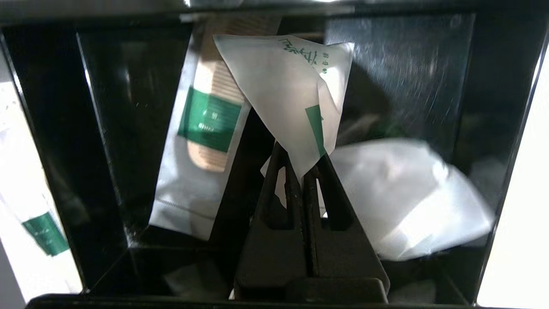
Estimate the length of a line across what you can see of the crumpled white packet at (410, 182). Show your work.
Physical size ≈ 5.5 cm
Opposite edges: (389, 138), (442, 249)
Size in the image = √((442 − 389)² + (249 − 138)²) = 123 px
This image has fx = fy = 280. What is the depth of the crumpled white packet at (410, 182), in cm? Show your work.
Depth = focal length × physical size ÷ size in the image = 280 × 5.5 ÷ 123 = 12.5 cm
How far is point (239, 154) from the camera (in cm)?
15.6
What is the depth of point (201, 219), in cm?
17.3
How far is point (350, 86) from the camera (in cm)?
13.7
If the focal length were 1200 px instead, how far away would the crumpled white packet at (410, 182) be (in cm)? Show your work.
Depth = focal length × physical size ÷ size in the image = 1200 × 5.5 ÷ 123 = 53.7 cm
